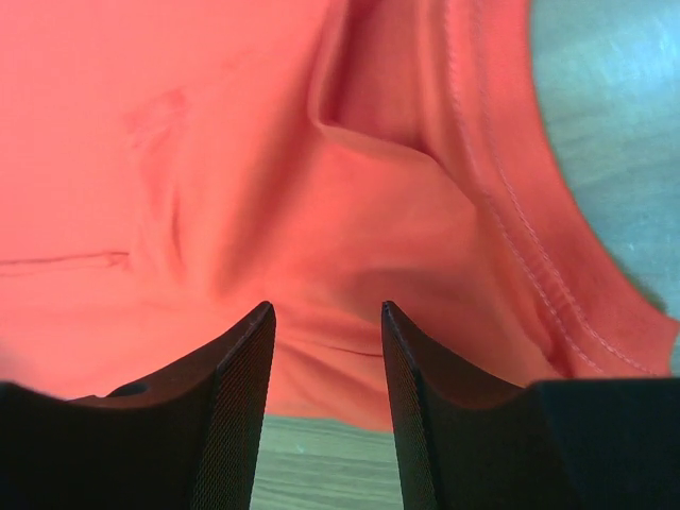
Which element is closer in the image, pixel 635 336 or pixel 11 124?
pixel 635 336

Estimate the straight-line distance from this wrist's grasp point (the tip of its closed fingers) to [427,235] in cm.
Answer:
4.9

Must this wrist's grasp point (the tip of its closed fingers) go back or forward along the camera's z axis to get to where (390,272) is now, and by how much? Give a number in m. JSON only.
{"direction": "forward", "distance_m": 0.024}

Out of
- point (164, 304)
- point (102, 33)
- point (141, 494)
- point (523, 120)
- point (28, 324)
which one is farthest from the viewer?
point (28, 324)

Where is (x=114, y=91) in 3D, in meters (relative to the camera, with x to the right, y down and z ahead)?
(-0.121, -0.087, 0.218)

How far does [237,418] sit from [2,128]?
28.8cm

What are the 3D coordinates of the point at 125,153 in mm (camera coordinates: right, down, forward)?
(-119, -57, 226)

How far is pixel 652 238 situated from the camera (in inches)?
5.28

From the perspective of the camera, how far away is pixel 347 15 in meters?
0.15

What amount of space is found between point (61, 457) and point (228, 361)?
0.05 meters

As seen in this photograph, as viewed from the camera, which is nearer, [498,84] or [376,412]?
[498,84]

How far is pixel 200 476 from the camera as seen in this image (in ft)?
0.24

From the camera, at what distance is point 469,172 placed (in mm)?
151

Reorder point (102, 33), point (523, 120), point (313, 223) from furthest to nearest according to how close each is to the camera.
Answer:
point (102, 33), point (313, 223), point (523, 120)

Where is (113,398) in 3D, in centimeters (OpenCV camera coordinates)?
(-3.8, 2.4, 6.9)

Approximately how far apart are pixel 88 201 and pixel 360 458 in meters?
0.22

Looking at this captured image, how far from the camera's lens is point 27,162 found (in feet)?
0.88

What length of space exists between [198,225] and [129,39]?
98 mm

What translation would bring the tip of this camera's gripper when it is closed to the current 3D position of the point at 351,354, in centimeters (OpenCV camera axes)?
(1.0, 2.5, 4.4)

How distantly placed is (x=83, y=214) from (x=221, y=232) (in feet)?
0.40

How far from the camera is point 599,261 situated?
142 mm

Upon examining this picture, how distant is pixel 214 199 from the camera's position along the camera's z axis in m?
0.20

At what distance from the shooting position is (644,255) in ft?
0.45

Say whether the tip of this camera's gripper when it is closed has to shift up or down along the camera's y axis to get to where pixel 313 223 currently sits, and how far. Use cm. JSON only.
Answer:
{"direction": "up", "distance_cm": 3.4}

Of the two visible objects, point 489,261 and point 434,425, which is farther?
point 489,261

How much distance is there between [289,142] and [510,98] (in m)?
0.09

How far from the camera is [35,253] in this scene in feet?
0.96
